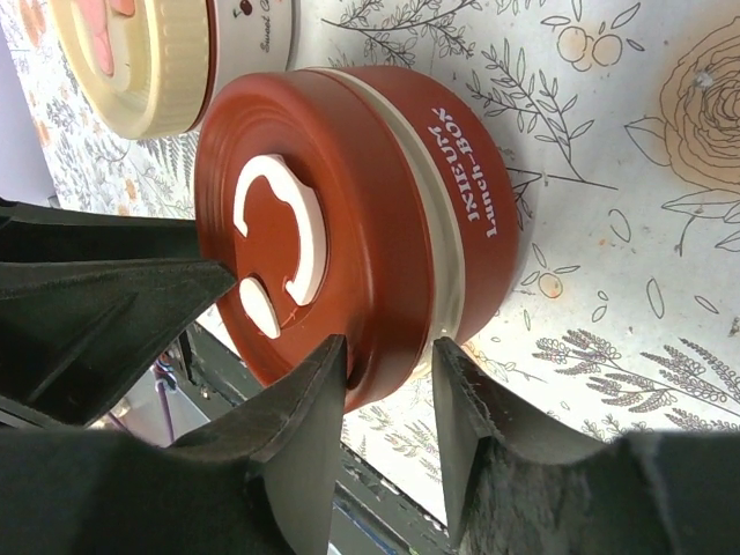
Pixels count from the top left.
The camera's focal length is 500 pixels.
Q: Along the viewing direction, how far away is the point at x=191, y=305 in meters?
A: ~0.194 m
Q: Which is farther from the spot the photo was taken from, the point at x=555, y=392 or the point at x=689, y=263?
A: The point at x=555, y=392
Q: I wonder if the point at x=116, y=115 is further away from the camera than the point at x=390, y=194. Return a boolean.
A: True
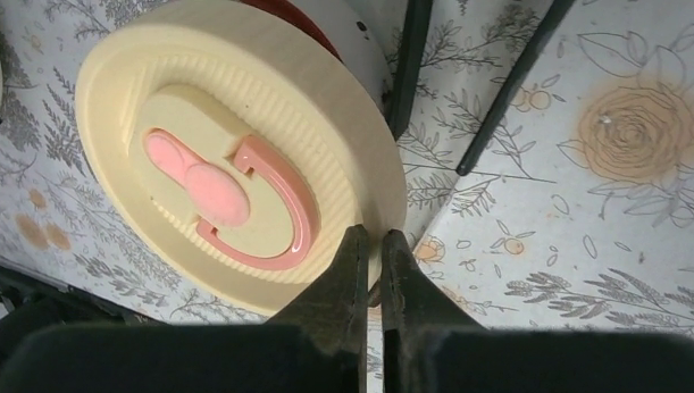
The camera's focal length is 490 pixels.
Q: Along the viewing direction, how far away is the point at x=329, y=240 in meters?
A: ~0.160 m
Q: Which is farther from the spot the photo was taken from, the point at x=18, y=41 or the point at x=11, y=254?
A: The point at x=11, y=254
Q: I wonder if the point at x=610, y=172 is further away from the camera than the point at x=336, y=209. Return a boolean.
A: True
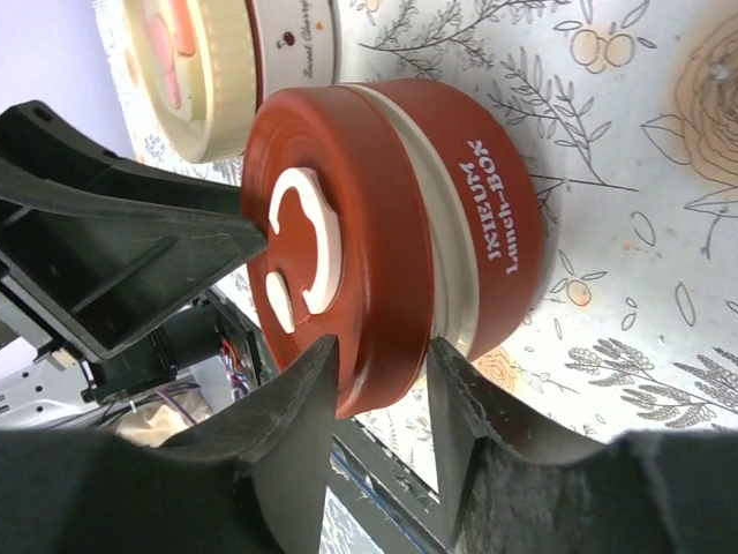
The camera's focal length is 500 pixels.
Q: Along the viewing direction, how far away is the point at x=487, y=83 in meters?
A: ~0.172 m
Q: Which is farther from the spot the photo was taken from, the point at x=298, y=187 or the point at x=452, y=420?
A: The point at x=298, y=187
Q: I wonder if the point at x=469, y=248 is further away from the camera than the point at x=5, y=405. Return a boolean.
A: False
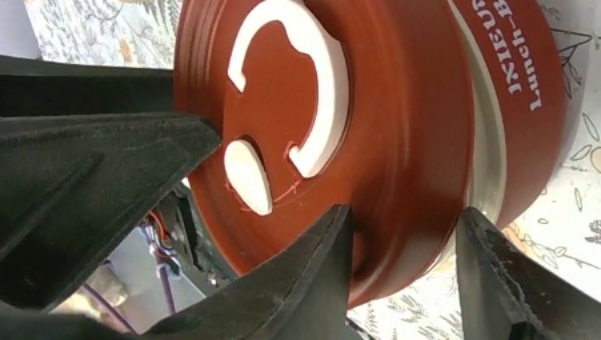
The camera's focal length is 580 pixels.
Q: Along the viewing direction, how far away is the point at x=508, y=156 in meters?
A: ~0.146 m
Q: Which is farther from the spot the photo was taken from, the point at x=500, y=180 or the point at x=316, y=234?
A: The point at x=500, y=180
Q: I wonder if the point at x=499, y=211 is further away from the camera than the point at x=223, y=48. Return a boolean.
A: False
